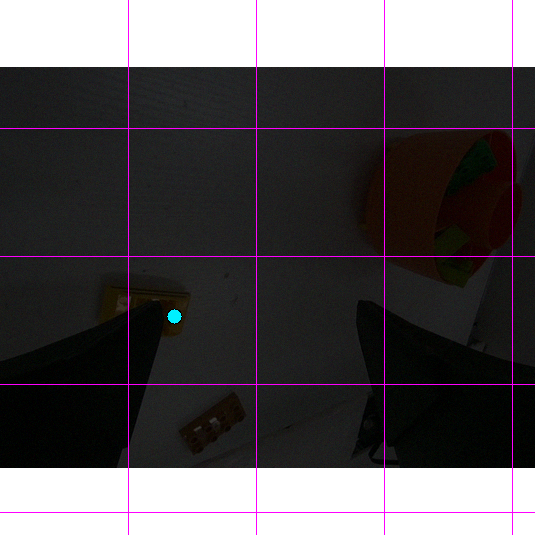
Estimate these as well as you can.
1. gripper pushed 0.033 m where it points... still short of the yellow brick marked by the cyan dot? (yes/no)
Yes
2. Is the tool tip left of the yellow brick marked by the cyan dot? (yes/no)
No
